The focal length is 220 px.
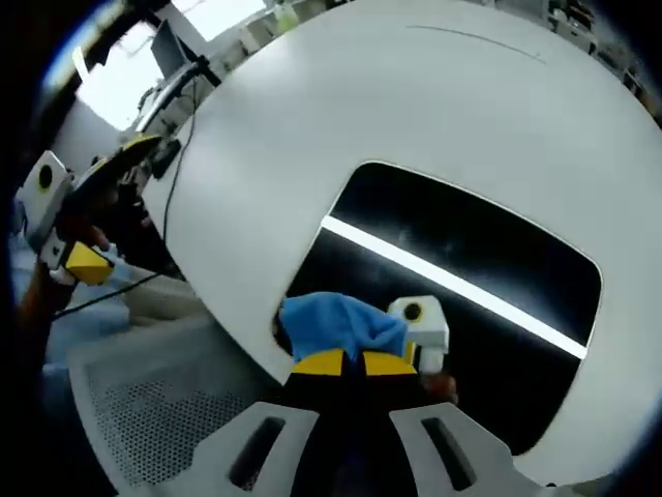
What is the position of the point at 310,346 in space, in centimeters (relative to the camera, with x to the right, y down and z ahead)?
(-1.7, 5.4, 11.7)

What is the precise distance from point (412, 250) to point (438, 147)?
96 mm

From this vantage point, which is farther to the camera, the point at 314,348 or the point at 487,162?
the point at 487,162

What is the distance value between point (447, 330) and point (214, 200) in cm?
26.7

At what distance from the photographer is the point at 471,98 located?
0.16 m

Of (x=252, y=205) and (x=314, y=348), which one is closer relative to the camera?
(x=314, y=348)

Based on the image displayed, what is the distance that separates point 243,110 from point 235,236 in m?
0.24

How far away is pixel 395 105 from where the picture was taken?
183mm

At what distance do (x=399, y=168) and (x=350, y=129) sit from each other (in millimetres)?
73

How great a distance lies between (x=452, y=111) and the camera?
0.530 feet

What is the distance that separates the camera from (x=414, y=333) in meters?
0.11

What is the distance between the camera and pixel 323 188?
0.582 feet

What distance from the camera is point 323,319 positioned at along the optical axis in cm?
11.8

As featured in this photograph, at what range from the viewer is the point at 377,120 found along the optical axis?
0.18m

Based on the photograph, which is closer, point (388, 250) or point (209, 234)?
point (388, 250)

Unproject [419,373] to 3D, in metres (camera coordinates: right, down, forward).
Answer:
(0.046, 0.071, 0.108)

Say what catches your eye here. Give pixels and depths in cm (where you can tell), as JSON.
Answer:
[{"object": "bunched blue cleaning cloth", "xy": [331, 321], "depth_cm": 11.6}, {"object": "grey mesh chair", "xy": [134, 409]}, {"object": "dark rectangular mirror", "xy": [486, 259]}]

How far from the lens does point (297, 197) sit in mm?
184
